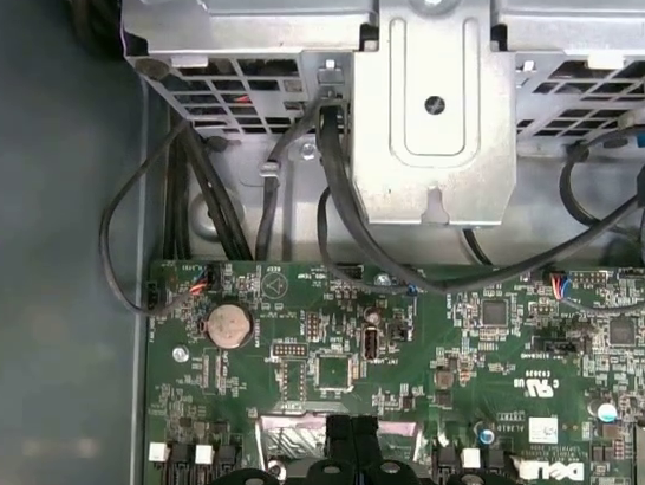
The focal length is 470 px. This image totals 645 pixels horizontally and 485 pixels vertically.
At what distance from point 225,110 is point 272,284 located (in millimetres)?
80

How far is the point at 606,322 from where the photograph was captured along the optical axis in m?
0.213

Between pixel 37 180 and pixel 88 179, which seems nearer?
pixel 37 180

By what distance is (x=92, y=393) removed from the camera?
177 millimetres

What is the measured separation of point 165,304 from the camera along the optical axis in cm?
22.1

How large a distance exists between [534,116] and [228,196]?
0.482 feet

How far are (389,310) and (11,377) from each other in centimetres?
14.7

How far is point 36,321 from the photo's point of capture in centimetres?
14.3

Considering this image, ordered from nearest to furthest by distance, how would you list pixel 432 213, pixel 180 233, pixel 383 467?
pixel 383 467, pixel 432 213, pixel 180 233

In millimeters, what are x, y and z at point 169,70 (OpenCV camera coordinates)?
(-52, -58, 160)

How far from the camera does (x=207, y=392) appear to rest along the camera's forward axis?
0.218 meters

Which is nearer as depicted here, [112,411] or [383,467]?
[383,467]

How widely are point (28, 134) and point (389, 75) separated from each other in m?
0.109

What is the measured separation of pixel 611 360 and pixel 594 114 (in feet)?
0.361

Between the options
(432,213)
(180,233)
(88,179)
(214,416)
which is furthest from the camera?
(180,233)

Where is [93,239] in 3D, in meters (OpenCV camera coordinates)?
(-0.087, -0.001, 0.178)

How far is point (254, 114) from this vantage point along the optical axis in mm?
204

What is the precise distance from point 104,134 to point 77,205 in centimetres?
3.5

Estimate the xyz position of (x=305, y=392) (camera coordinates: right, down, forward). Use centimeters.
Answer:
(-0.8, 6.9, 21.6)

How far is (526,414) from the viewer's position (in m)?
0.211

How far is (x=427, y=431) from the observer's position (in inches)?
8.30

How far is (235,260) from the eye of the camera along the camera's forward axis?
8.74 inches

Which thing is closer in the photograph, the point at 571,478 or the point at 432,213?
the point at 432,213
